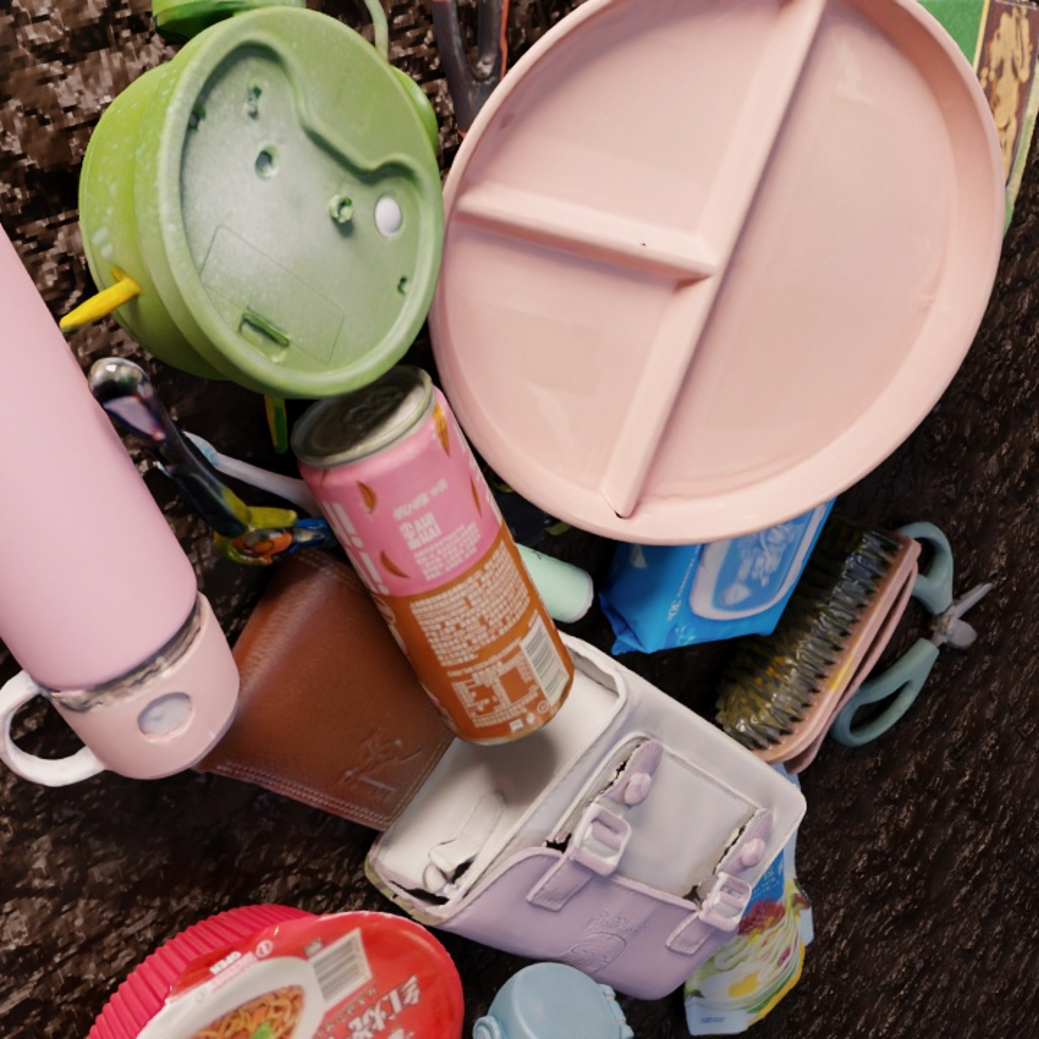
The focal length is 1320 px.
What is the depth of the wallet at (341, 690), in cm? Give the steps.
Edge pixels: (350, 568), (275, 793)
Real size: about 9.8 cm
Apparent size = sqrt((350 - 275)^2 + (793 - 568)^2) = 237 px
Distance from the camera = focal length * real size / apparent size = 1320 * 9.8 / 237 = 54.6 cm
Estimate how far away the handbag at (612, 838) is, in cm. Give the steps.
Edge pixels: (448, 746), (732, 935)
Real size: about 16.4 cm
Apparent size = sqrt((732 - 448)^2 + (935 - 746)^2) = 341 px
Distance from the camera = focal length * real size / apparent size = 1320 * 16.4 / 341 = 63.5 cm
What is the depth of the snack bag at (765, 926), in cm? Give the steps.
Edge pixels: (794, 835), (690, 1033)
Real size: about 13.3 cm
Apparent size = sqrt((794 - 690)^2 + (1033 - 835)^2) = 224 px
Distance from the camera = focal length * real size / apparent size = 1320 * 13.3 / 224 = 78.4 cm
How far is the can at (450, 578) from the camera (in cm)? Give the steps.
Edge pixels: (352, 391), (524, 736)
Real size: about 14.4 cm
Apparent size = sqrt((524 - 352)^2 + (736 - 391)^2) = 385 px
Distance from the camera = focal length * real size / apparent size = 1320 * 14.4 / 385 = 49.4 cm
